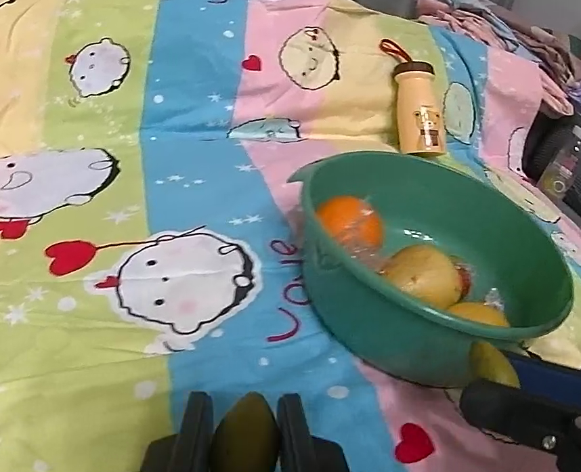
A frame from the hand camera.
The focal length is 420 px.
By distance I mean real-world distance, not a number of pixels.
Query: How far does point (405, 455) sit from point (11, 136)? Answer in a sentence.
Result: It's about 20.5 inches.
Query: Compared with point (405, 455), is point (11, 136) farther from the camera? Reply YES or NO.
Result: YES
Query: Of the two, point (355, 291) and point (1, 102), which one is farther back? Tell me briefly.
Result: Probably point (1, 102).
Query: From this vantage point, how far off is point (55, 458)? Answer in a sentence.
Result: The depth is 6.1 inches.
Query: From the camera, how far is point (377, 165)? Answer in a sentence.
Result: Its depth is about 13.6 inches.
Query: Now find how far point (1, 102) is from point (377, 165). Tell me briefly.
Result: Straight line: 17.3 inches.
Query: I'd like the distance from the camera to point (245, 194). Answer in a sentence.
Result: It's 15.6 inches away.
